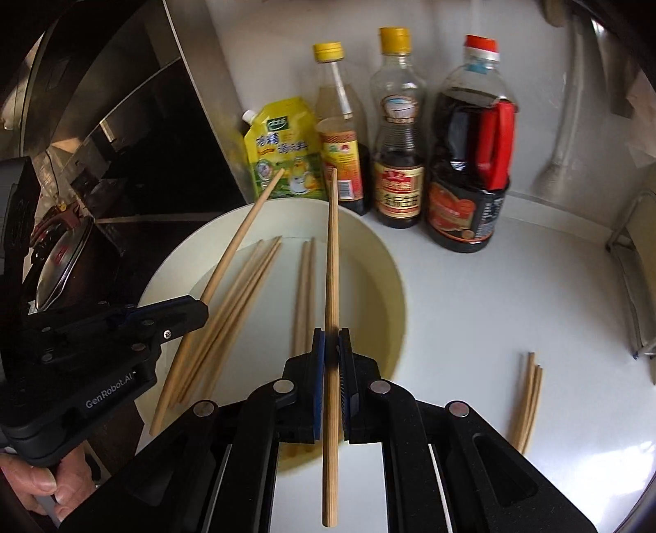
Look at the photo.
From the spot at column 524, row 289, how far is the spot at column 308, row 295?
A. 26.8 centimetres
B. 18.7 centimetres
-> A
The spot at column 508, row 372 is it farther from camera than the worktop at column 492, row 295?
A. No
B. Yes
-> A
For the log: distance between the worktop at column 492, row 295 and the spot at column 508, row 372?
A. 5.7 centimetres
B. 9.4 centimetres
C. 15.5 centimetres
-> B
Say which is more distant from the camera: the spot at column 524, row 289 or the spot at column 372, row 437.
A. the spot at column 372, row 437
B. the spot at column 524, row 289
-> B
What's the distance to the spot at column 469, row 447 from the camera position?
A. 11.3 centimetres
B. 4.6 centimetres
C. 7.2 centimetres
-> B
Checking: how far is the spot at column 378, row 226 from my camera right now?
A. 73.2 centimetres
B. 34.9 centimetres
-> B
